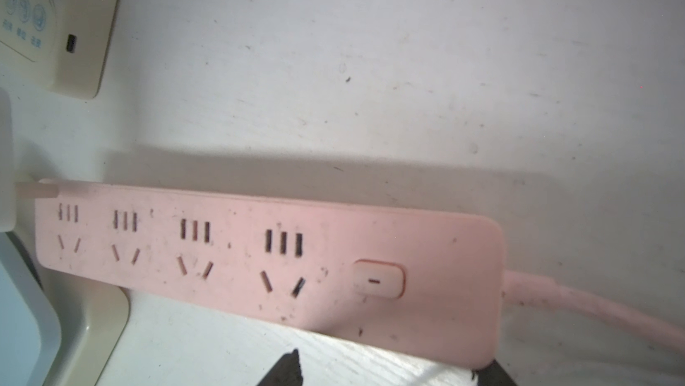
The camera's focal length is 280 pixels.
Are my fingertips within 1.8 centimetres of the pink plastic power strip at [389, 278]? no
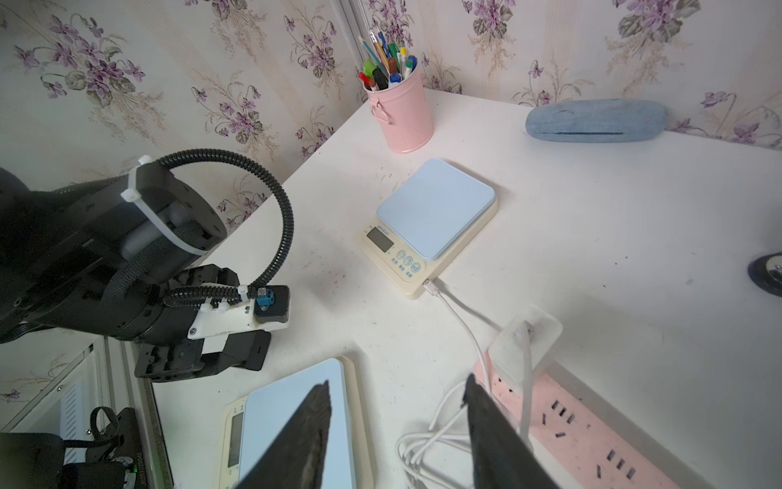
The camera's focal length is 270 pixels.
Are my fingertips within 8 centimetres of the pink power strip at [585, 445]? no
